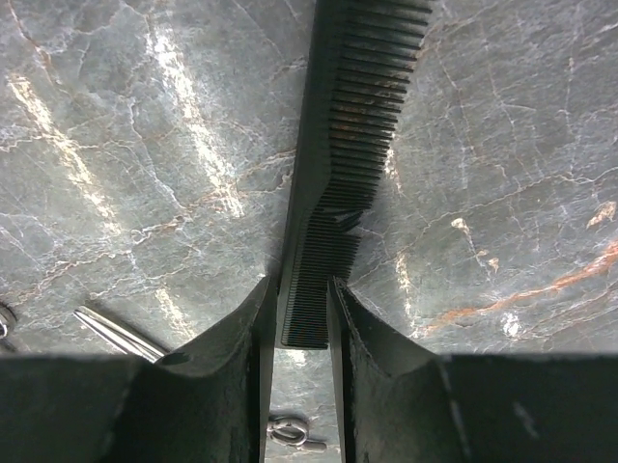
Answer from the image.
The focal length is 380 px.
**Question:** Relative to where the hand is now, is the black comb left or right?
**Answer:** right

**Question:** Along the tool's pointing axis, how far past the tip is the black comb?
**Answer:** around 0.8 in

